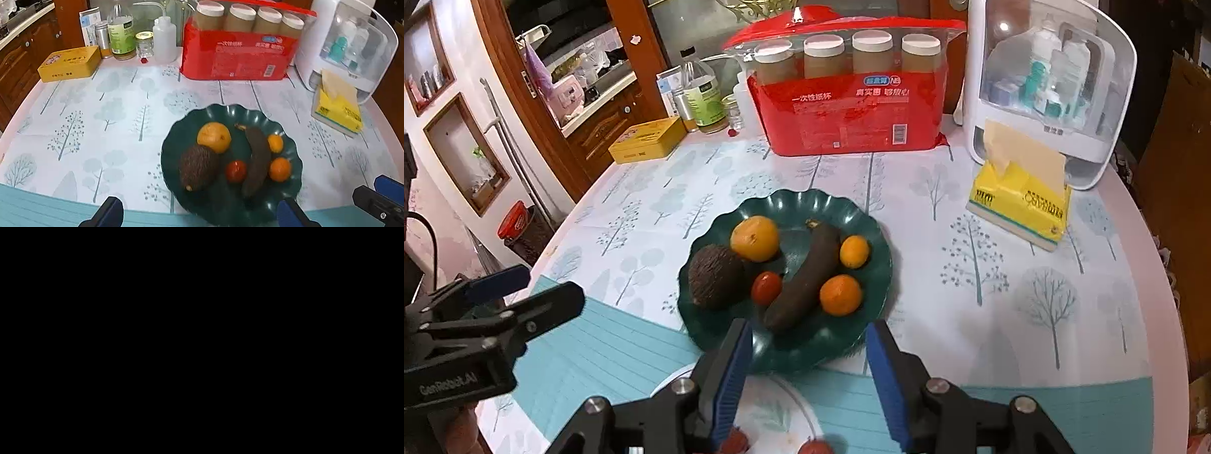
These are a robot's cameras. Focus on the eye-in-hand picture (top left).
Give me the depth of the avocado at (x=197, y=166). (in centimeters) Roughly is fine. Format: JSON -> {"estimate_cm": 29}
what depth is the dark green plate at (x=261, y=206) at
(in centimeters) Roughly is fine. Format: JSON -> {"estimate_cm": 30}
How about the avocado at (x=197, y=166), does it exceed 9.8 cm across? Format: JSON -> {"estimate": false}
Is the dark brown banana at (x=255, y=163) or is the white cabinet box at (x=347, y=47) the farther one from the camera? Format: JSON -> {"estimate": "white cabinet box"}
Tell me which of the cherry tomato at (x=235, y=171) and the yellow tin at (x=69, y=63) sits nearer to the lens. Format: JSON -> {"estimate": "cherry tomato"}
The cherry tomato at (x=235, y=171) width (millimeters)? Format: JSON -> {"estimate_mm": 32}
